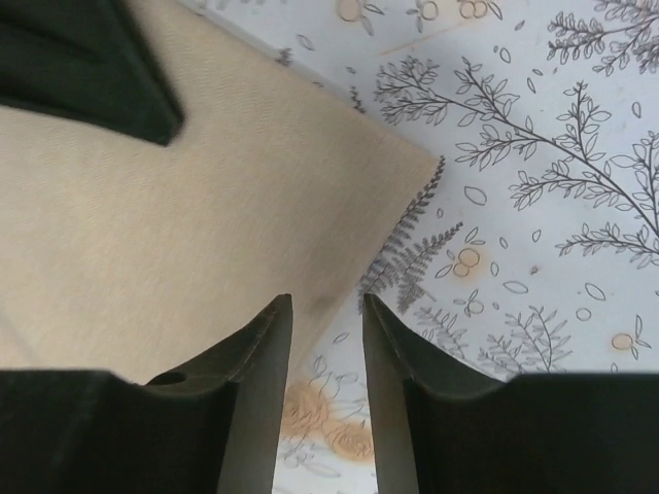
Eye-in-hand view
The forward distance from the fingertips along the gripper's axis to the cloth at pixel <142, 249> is 4.0 cm.
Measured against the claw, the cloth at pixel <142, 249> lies left.
